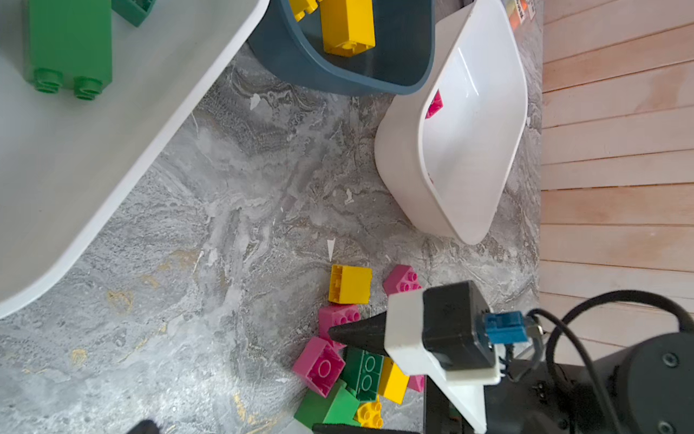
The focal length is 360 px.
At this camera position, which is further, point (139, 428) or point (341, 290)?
point (341, 290)

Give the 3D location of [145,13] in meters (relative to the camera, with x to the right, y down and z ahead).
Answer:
(-0.108, -0.102, 0.196)

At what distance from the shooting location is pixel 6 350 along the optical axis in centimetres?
17.6

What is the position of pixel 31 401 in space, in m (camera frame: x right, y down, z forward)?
(-0.165, 0.090, 0.182)

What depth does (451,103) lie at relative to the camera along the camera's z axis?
0.462 meters

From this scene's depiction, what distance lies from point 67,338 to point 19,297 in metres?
0.079

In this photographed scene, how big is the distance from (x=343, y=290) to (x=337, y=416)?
0.314 feet

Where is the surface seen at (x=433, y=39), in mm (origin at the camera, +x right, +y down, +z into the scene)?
(73, -141, 318)

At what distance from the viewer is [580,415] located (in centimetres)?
19.7

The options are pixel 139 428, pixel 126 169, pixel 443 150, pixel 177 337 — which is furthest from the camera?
pixel 443 150

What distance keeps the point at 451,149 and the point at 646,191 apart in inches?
17.22

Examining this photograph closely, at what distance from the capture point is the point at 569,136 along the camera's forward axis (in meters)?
0.733

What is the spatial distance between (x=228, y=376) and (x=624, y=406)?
0.766 feet

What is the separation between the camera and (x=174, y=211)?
0.764ft

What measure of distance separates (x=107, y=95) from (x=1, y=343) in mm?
132

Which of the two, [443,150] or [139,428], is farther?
[443,150]

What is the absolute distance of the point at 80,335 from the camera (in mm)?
197

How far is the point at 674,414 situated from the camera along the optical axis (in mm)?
154

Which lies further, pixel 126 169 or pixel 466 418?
pixel 466 418

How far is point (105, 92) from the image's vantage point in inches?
7.96

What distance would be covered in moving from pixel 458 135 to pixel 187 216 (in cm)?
35.5

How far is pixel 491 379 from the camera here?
0.168 meters

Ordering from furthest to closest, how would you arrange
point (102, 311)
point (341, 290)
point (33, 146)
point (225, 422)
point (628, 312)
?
point (628, 312) → point (341, 290) → point (225, 422) → point (102, 311) → point (33, 146)
